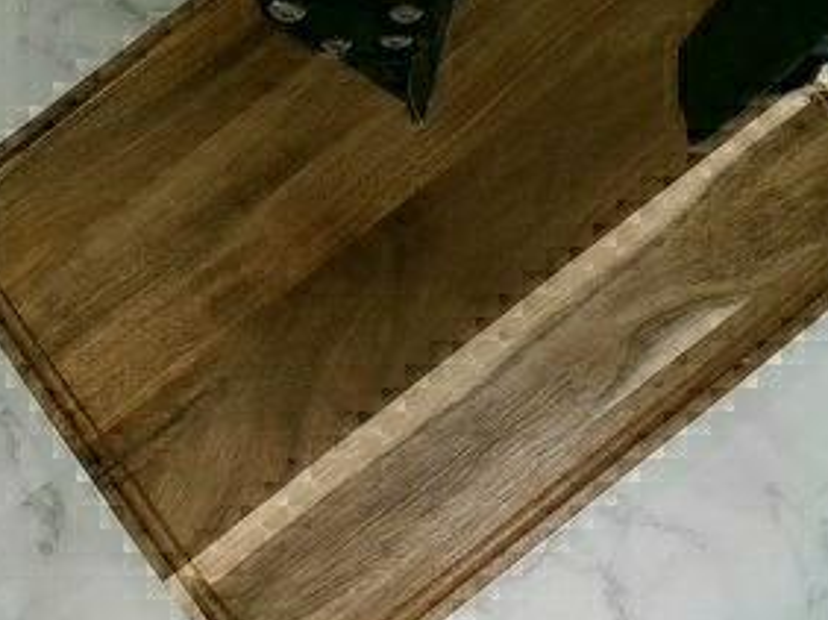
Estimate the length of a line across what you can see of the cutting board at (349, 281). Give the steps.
Actual size ~ 37.1 cm
Endpoints: (95, 478), (704, 7)
Apparent size = sqrt((704 - 95)**2 + (478 - 7)**2) = 770 px
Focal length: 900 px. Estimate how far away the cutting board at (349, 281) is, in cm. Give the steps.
Distance = focal length * actual size / apparent size = 900 * 37.1 / 770 = 43.4 cm
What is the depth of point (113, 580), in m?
0.428
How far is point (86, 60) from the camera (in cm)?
47.3
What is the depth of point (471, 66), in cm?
44.7
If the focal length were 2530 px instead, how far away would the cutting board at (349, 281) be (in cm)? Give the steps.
Distance = focal length * actual size / apparent size = 2530 * 37.1 / 770 = 121.9 cm
